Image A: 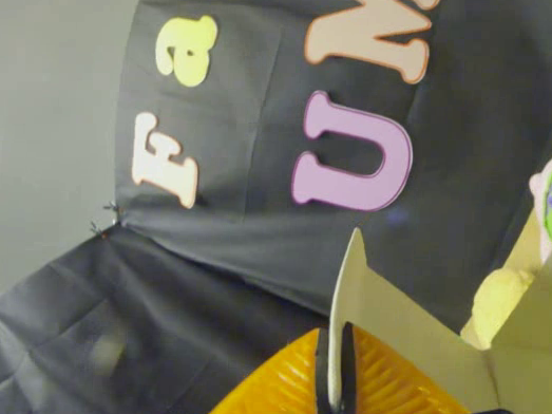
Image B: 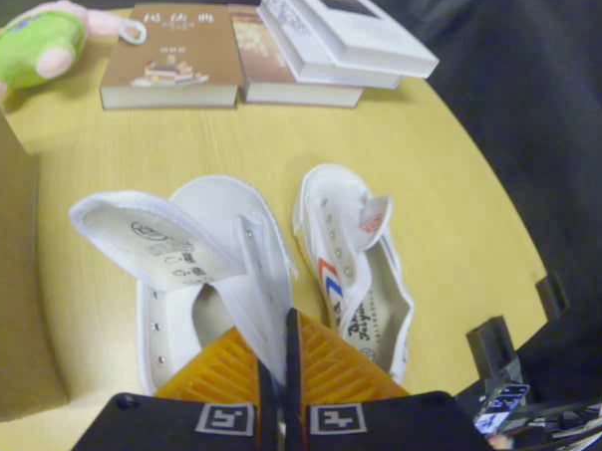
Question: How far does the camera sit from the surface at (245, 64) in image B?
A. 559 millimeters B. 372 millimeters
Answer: B.

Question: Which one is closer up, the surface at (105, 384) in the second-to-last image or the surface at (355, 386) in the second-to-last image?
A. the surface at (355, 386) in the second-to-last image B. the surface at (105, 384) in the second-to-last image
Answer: A.

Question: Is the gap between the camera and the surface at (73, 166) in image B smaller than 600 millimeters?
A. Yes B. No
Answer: A.

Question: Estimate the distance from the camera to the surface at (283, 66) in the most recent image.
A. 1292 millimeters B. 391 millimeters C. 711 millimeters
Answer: B.

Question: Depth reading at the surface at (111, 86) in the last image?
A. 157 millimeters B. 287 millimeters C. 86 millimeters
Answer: B.

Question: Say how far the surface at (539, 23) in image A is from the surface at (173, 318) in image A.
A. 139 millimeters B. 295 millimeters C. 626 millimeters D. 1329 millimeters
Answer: D.

